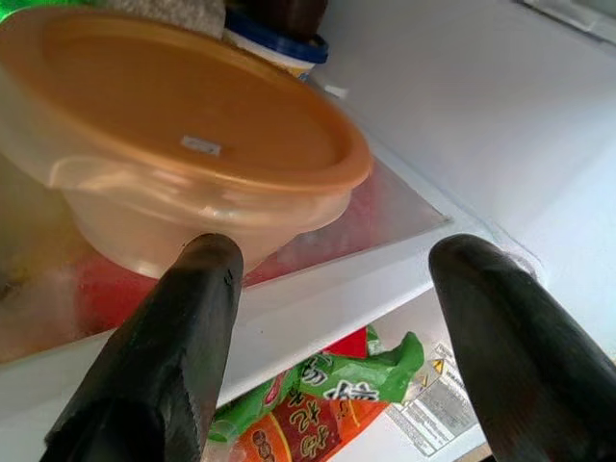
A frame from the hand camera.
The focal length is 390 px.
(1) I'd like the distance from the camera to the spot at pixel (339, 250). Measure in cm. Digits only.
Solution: 20.2
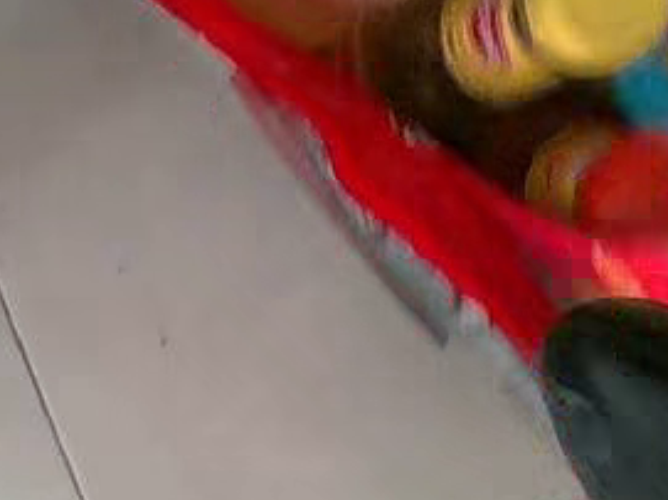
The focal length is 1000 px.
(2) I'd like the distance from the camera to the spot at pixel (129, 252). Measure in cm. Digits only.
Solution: 59.0
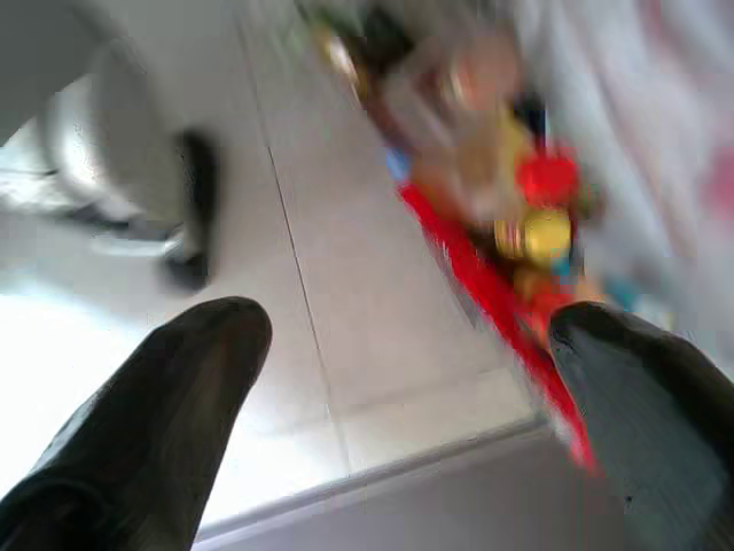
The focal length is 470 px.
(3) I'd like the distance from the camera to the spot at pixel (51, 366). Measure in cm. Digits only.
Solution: 65.9
